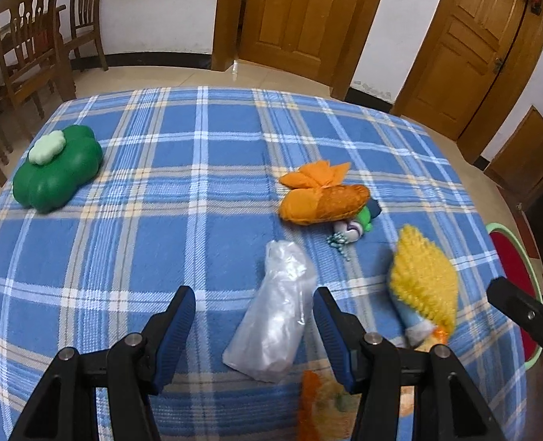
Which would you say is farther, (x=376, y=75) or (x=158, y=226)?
(x=376, y=75)

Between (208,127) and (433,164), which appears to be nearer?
(208,127)

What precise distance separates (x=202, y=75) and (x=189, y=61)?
0.225m

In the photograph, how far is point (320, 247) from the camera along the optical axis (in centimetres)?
16.8

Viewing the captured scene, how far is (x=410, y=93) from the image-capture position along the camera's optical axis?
1.404 m

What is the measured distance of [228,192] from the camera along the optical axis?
180 mm

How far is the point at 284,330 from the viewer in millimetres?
106

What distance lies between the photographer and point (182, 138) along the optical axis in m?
0.207

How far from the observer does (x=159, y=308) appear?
12.4 cm

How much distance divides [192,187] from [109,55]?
2.246 m

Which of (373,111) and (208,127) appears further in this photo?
(373,111)

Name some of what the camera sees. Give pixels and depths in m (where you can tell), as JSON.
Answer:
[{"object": "green container", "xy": [55, 171], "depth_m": 0.133}, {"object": "counter", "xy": [107, 251], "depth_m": 0.135}, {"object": "orange snack wrapper", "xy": [320, 415], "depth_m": 0.092}, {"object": "orange plush", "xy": [320, 203], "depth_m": 0.149}, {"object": "clear plastic bag", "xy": [280, 307]}]

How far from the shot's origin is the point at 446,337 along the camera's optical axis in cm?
12.1

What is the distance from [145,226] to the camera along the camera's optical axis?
0.151 metres

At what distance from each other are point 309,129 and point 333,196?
133mm

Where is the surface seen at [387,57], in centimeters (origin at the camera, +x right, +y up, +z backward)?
(77.7, 107.7, -123.0)

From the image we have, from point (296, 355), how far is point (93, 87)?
6.683 ft

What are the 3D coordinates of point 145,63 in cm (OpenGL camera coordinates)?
(-98.8, 127.3, -149.0)
